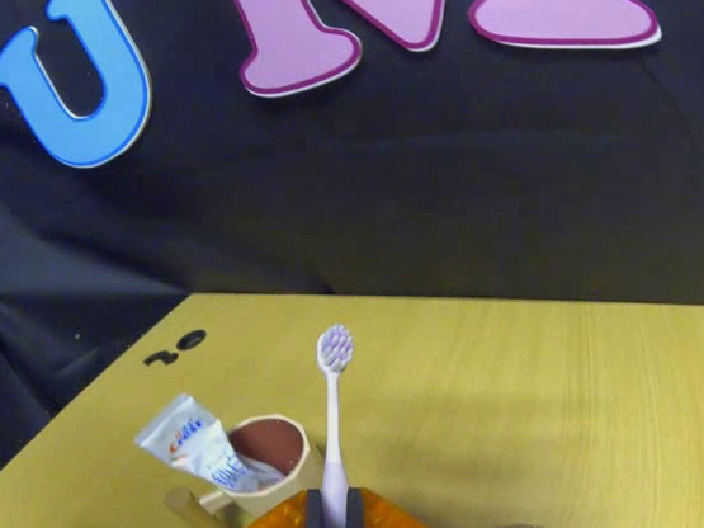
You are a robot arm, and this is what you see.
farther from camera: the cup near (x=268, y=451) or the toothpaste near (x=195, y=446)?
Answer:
The cup
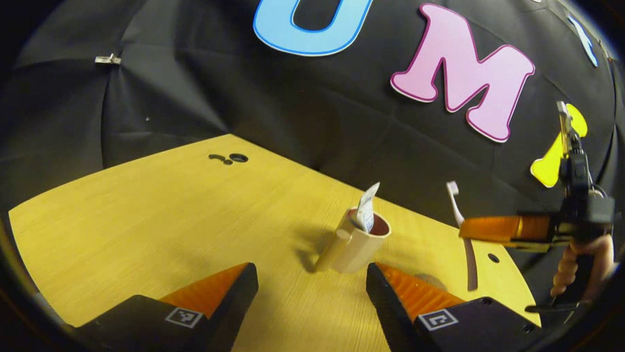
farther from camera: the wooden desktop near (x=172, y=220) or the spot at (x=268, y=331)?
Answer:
The wooden desktop near (x=172, y=220)
